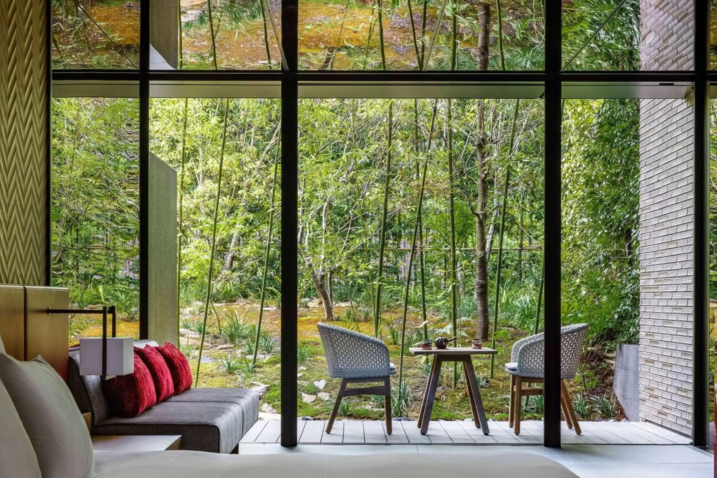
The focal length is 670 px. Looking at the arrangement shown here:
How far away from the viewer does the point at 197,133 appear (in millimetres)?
5866

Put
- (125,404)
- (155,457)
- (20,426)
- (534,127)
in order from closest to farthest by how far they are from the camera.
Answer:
(20,426) → (155,457) → (125,404) → (534,127)

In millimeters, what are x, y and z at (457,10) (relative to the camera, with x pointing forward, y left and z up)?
(4672, -694, 1593)

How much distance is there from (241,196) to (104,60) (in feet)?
5.38

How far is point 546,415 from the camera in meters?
4.97

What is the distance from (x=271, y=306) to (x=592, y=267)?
2.78 metres

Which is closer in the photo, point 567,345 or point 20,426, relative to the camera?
point 20,426

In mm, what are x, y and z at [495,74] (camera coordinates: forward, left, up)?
(5074, -1032, 1247)

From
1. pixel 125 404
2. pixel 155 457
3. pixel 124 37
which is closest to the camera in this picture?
pixel 155 457

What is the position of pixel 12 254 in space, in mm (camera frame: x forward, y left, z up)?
(3344, 1736, -76)

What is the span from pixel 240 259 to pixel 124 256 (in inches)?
41.8

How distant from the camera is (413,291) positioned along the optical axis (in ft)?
18.6

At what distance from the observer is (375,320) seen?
5.75 m

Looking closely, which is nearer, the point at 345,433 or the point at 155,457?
the point at 155,457

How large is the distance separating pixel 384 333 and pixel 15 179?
10.8 ft

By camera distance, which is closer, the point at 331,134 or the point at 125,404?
the point at 125,404

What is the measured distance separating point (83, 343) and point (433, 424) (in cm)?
311

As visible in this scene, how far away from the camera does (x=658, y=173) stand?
5437mm

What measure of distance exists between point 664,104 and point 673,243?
1.11 metres

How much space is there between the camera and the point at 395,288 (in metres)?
5.72

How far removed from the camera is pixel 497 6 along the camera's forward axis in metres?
4.68

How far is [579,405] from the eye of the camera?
559 cm

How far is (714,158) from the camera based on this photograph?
5.06 metres
